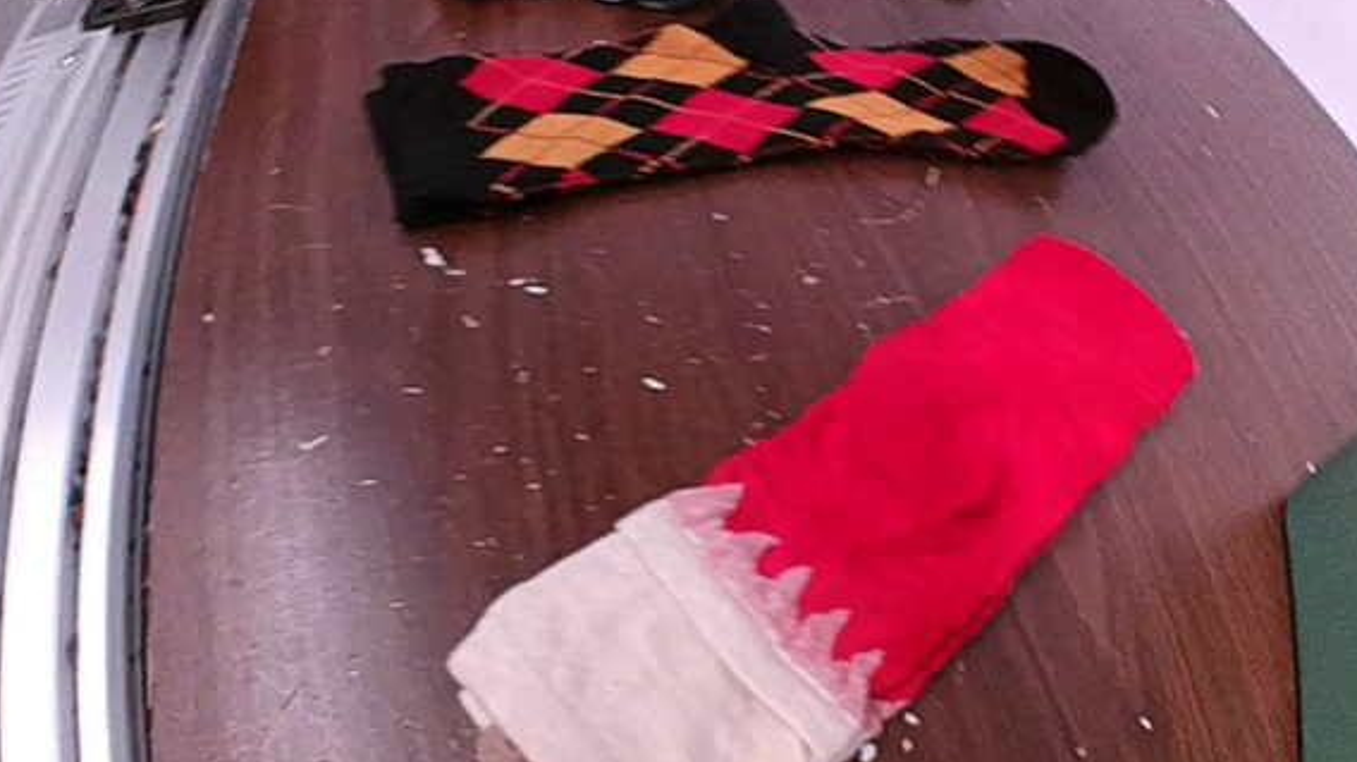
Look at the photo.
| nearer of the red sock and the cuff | the cuff |
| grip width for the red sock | 8 centimeters |
